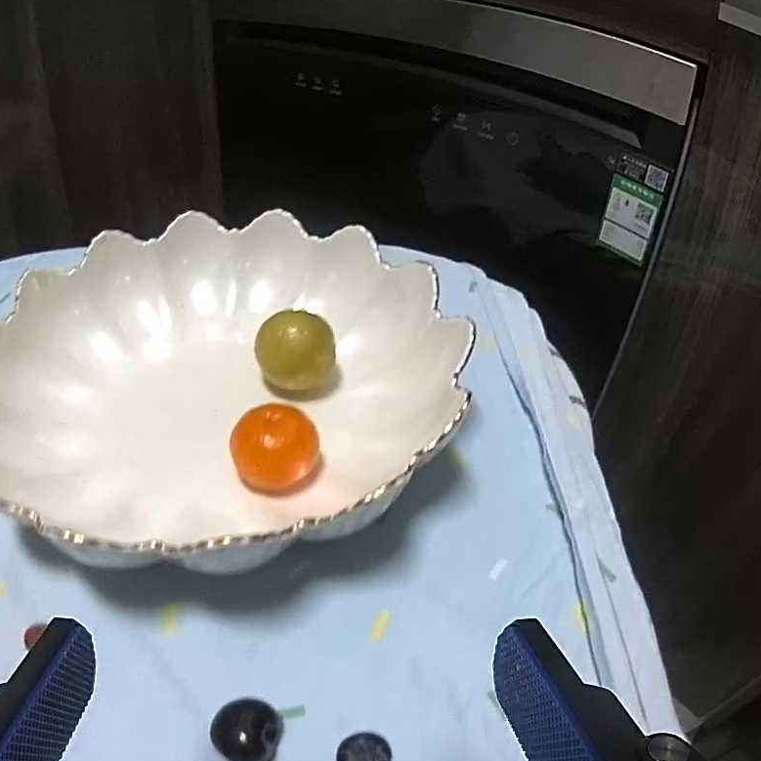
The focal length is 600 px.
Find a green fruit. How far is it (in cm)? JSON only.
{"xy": [294, 350], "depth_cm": 33.3}
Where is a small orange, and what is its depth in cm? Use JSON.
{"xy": [275, 448], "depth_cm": 29.1}
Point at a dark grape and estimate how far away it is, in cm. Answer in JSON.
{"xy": [244, 732], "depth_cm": 21.0}
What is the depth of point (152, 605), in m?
0.271
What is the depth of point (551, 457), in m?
0.319
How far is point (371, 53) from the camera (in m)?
0.491
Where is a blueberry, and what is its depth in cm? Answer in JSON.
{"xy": [361, 758], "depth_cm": 20.8}
